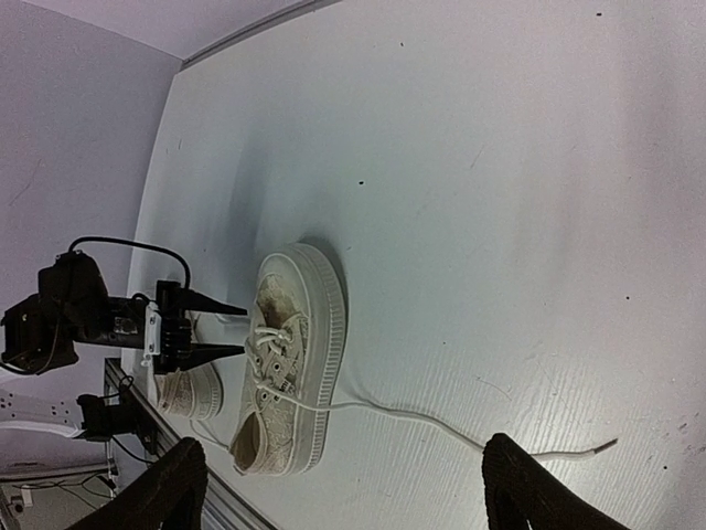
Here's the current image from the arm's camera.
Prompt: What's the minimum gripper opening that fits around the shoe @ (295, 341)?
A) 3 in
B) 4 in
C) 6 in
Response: B) 4 in

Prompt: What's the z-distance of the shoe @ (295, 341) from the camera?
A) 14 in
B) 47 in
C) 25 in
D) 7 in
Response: A) 14 in

